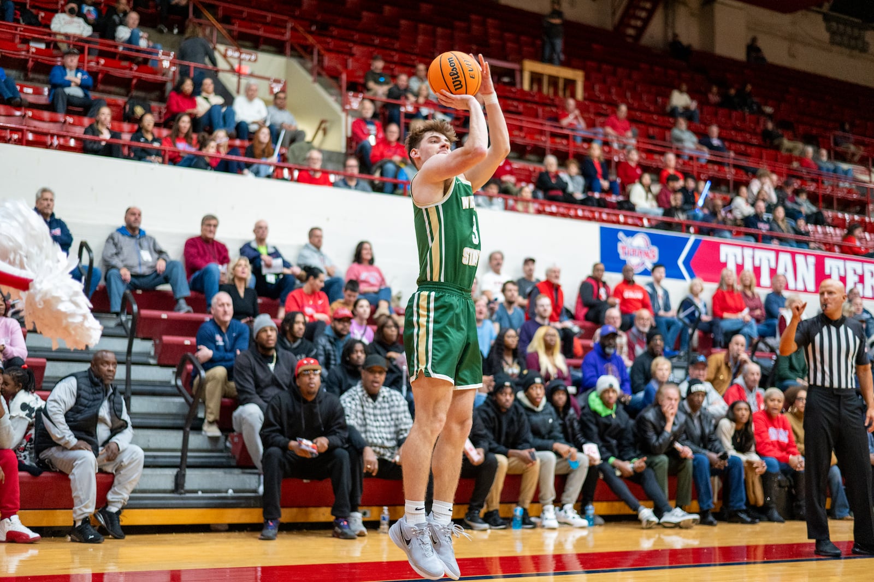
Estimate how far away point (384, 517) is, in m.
7.426
